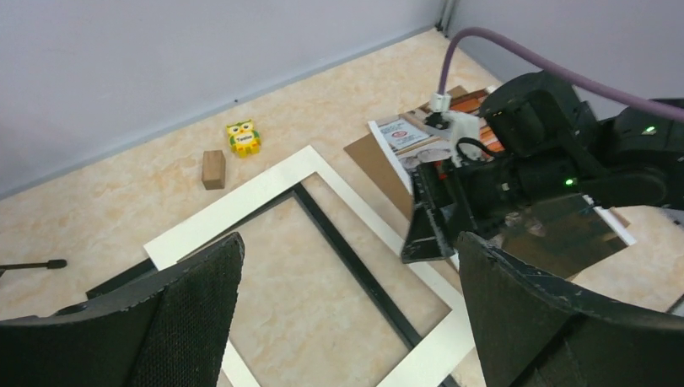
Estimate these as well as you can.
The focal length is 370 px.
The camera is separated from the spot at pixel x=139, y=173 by 62 centimetres.
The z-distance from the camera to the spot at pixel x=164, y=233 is 56 centimetres.
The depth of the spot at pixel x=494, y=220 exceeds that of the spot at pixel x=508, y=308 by 29 centimetres.
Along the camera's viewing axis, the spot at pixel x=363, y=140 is 67 centimetres out.
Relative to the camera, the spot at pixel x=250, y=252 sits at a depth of 55 centimetres.
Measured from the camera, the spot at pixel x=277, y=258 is 55 centimetres away.
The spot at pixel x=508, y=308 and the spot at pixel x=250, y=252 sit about 49 centimetres from each other.
